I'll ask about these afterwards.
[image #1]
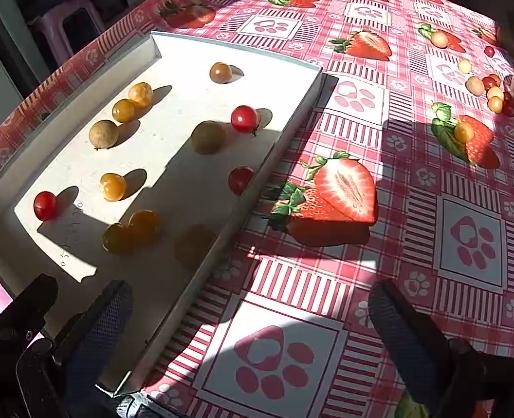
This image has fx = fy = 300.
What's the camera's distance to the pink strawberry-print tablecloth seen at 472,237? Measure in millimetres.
It's roughly 191 mm from the lens.
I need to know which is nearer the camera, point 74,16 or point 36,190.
Point 36,190 is closest.
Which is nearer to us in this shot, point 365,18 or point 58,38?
Point 365,18 is nearer the lens.
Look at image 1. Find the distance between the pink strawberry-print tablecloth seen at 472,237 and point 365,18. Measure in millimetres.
Approximately 351 mm.
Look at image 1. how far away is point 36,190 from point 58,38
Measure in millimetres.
Estimated: 1231 mm.
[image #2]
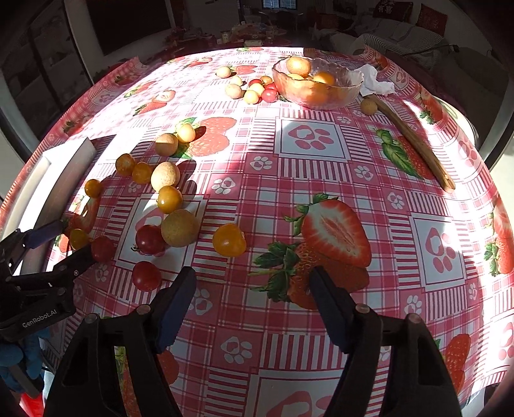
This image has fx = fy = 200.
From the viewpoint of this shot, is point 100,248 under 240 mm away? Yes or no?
yes
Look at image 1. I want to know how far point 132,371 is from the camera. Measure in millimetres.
Roughly 130 mm.
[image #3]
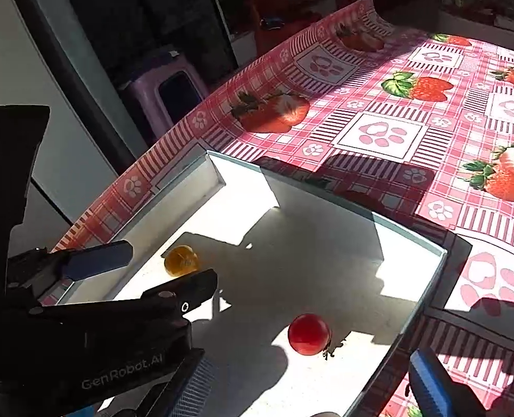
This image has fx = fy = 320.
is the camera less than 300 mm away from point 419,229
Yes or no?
yes
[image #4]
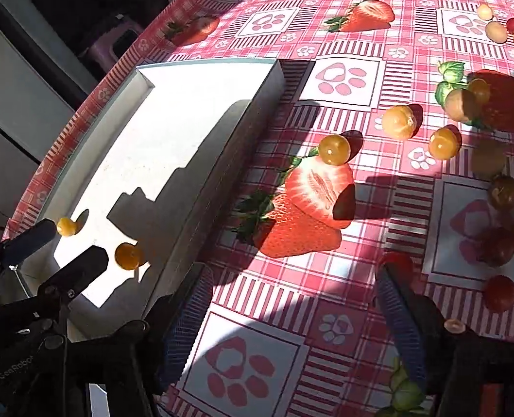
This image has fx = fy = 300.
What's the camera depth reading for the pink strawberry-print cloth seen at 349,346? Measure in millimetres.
That's 148 mm.
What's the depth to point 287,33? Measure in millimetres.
Approximately 303 mm.
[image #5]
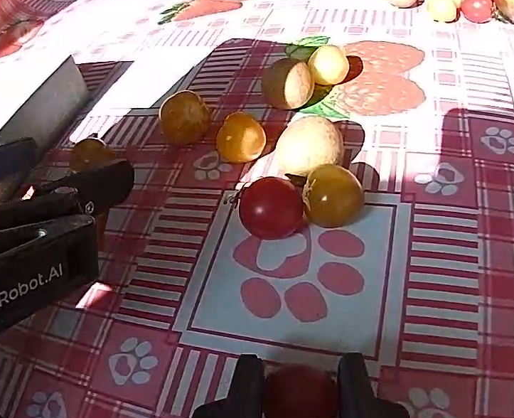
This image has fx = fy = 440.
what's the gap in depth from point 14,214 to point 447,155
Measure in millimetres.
My estimate is 49 mm.
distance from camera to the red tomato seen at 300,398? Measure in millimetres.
Around 106 mm.
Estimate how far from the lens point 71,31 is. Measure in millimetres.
That's 377 mm.
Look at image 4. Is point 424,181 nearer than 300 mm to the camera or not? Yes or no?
yes
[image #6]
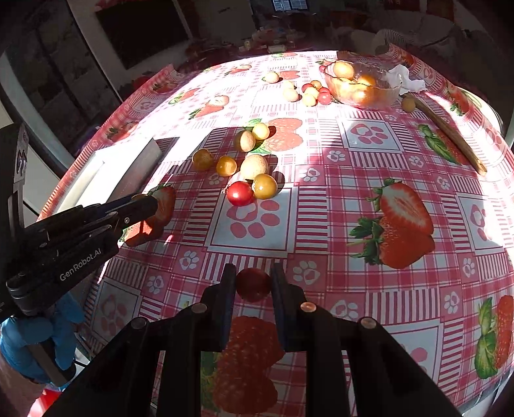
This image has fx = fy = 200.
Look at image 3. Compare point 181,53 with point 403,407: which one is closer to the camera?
The closer one is point 403,407.
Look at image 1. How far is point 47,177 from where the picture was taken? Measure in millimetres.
Approximately 225 mm.
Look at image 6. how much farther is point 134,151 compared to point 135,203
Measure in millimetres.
The gap is 134 mm.
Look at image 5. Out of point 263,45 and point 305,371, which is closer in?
Point 305,371 is closer.
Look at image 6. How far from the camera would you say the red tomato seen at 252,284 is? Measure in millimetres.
109 mm, roughly.
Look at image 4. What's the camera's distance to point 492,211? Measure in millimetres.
Approximately 143 mm.
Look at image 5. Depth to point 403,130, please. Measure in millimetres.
That's 185 mm.
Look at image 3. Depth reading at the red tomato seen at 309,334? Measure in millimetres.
I'd say 153 mm.
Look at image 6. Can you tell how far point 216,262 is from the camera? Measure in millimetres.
The depth is 155 mm.
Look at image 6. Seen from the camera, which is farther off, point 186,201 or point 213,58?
Point 213,58 is the farther one.
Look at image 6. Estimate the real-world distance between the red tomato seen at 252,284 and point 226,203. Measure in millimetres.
Around 97 mm, point to point.
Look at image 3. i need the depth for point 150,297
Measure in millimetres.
It's roughly 132 mm from the lens.
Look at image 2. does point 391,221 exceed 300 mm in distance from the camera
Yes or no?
no
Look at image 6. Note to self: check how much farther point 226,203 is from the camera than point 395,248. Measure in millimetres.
by 63 mm
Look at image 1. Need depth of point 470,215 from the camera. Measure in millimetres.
That's 200 mm.
